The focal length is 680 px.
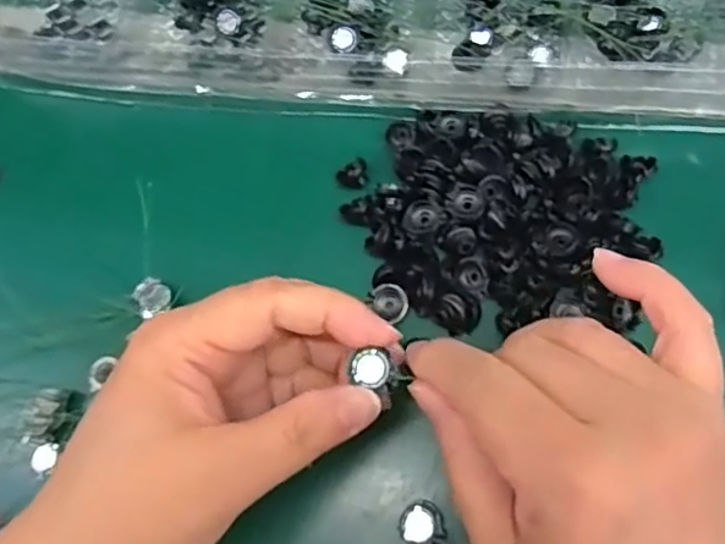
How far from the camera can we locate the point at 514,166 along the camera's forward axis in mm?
298

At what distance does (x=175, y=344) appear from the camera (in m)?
0.216

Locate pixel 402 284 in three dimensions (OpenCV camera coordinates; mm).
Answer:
(19, 3, 292)

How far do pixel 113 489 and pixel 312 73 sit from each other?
0.205 metres

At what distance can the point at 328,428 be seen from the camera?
21.7cm

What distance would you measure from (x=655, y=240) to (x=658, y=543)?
0.152m

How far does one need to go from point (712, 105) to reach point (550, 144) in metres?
0.081

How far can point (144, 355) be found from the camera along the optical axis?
0.712 feet

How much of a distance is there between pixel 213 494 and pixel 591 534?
4.23 inches

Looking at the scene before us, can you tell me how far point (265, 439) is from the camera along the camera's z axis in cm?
21.3

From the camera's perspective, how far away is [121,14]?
0.341m

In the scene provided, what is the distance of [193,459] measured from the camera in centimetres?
21.1

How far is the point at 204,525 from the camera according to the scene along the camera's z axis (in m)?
0.217

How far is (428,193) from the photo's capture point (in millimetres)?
296

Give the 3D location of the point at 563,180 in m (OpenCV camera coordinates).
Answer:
(0.090, -0.042, 0.293)

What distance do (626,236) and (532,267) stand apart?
44 mm

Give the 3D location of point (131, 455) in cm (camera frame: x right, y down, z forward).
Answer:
(-6.3, 4.9, 20.8)
